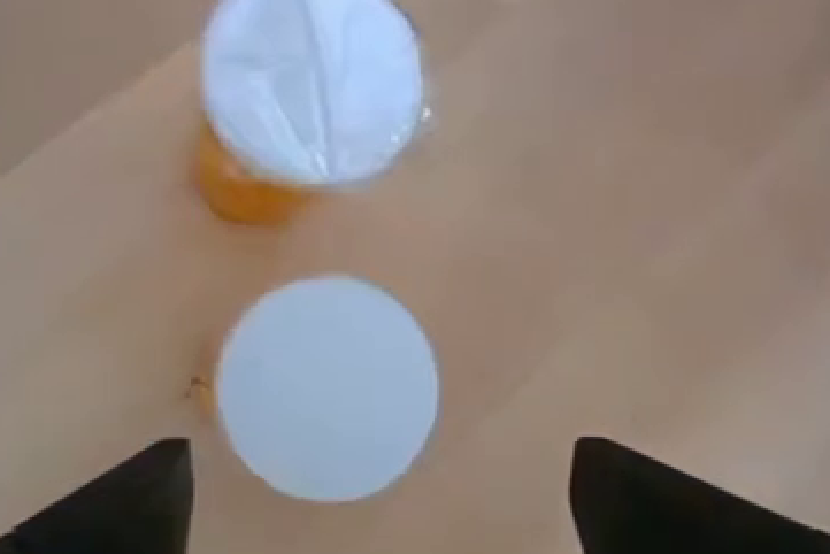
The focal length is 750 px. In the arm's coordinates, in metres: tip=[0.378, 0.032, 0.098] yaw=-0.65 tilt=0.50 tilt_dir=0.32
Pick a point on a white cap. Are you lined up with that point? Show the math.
White cap: at (313, 63)
Spot straight below the gripper: (304, 457)
Gap right in the picture ≈ 0.000 m
Gap up in the picture ≈ 0.077 m
Picture right, in the arm's axes = (cos(yaw), sin(yaw)) = (cos(-0.65), sin(-0.65)) = (0.796, -0.605)
Picture up, in the arm's axes = (-sin(yaw), cos(yaw)) = (0.605, 0.796)
Move = gap right × picture right + gap up × picture up = 0.000 × (0.796, -0.605) + 0.077 × (0.605, 0.796) = (0.047, 0.061) m
Target = tip + move = (0.378, 0.032) + (0.047, 0.061) = (0.425, 0.093) m
Distance to move = √(0.047² + 0.061²) = 0.077 m
Lined up (within 0.02 m)? 0.077 ≥ 0.02, so no
